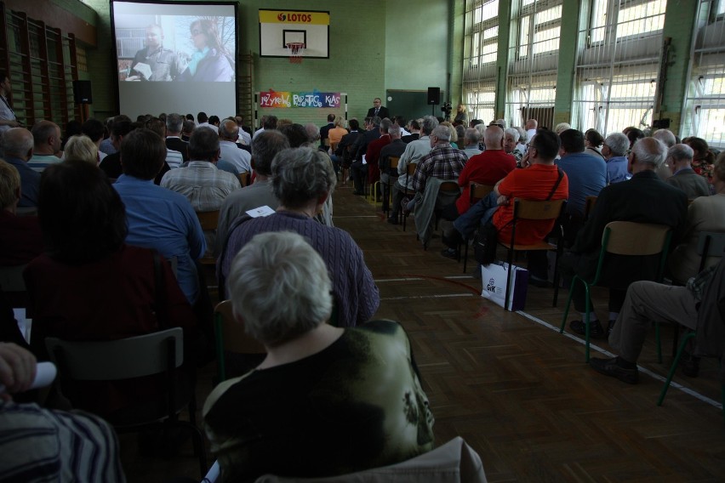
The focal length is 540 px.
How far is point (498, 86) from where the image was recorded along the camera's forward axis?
13.6 metres

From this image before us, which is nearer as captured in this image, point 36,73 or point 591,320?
point 591,320

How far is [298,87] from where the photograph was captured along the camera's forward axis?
580 inches

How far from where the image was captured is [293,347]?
1127 millimetres

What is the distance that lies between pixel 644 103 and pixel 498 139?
5.07m

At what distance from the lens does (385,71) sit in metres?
15.6

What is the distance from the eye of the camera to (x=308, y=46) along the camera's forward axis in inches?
559

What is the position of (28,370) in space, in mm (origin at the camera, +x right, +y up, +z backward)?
(-542, -209, -882)

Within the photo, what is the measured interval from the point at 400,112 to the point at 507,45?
3.75m

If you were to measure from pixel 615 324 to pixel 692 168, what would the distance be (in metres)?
1.94

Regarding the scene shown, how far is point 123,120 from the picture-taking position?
5.16 m

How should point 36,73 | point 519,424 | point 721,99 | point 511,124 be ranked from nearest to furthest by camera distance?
point 519,424
point 721,99
point 36,73
point 511,124

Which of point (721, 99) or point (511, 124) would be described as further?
point (511, 124)

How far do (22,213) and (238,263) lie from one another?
2.30 m

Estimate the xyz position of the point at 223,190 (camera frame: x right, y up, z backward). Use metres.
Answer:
(-0.88, 0.32, -3.44)

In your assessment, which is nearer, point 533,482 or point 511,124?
point 533,482

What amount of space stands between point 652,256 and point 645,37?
23.5 feet

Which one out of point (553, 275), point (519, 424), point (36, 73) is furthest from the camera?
point (36, 73)

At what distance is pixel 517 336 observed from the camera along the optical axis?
3.44 metres

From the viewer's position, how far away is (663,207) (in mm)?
3014

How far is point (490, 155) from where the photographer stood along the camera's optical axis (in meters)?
4.96

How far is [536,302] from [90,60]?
13.1 metres

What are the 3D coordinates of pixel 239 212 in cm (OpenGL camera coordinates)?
(-66, 16, -289)
